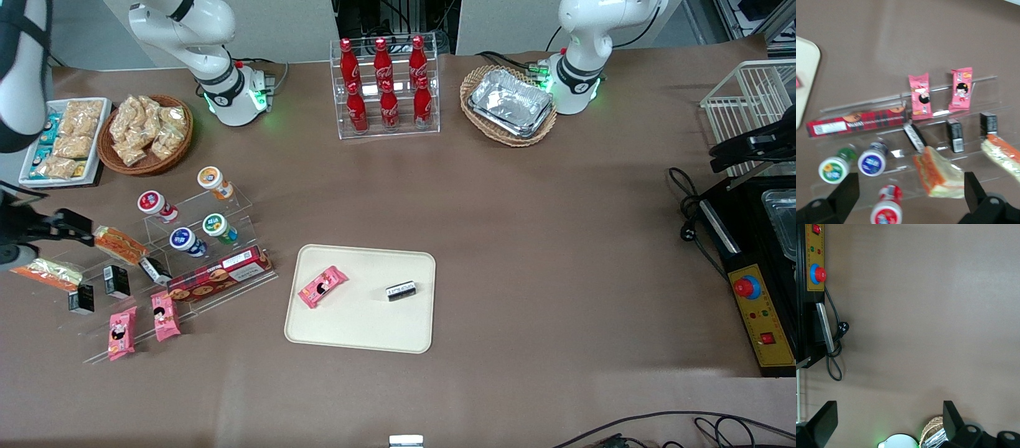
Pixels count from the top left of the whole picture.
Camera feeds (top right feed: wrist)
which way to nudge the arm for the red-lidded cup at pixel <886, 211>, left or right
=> Left.
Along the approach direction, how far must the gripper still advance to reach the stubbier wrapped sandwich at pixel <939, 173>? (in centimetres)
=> 15.7cm.
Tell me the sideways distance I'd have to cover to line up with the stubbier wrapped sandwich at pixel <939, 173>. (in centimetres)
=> Right 3.5cm.
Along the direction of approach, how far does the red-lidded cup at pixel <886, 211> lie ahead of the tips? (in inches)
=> 6.3in.
